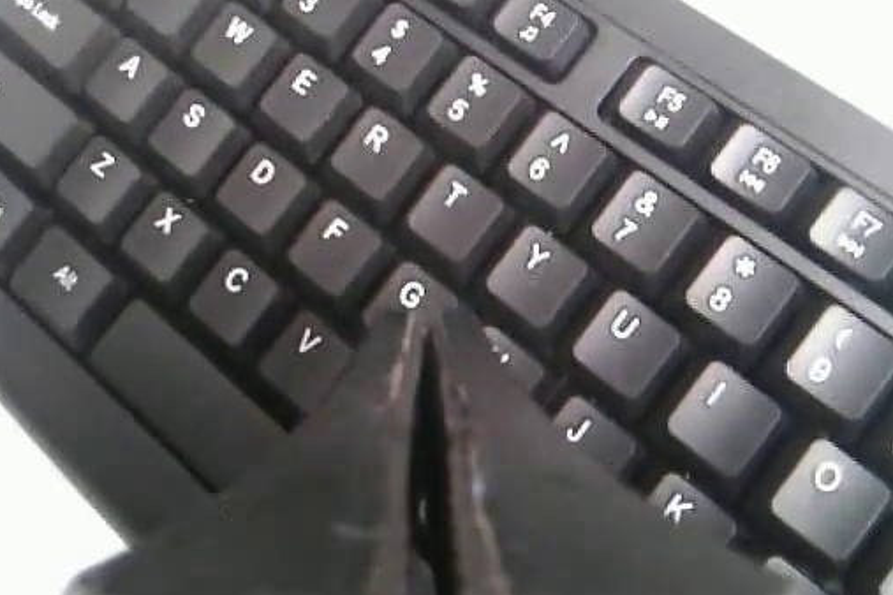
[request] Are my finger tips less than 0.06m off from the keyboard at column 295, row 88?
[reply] No
